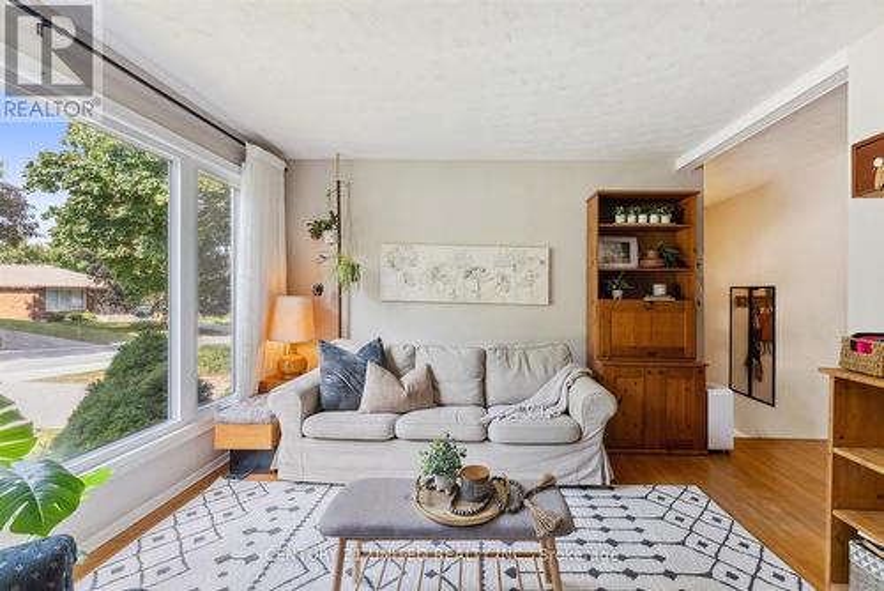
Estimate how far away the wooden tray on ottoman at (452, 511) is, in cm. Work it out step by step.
Endpoints: (413, 503), (509, 498)
Real size ~ 38.9 cm
Apparent size = sqrt((509 - 413)**2 + (503 - 498)**2) = 96 px
Focal length ~ 400 px
Distance from the camera = focal length * real size / apparent size = 400 * 38.9 / 96 = 162.1 cm
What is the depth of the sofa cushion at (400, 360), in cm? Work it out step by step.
Endpoints: (398, 343), (398, 378)
Real size ~ 29.3 cm
Apparent size = 378 - 343 = 35 px
Distance from the camera = focal length * real size / apparent size = 400 * 29.3 / 35 = 334.9 cm
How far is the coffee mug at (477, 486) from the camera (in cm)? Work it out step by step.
Endpoints: (475, 464), (475, 502)
Real size ~ 16.0 cm
Apparent size = 502 - 464 = 38 px
Distance from the camera = focal length * real size / apparent size = 400 * 16.0 / 38 = 168.4 cm
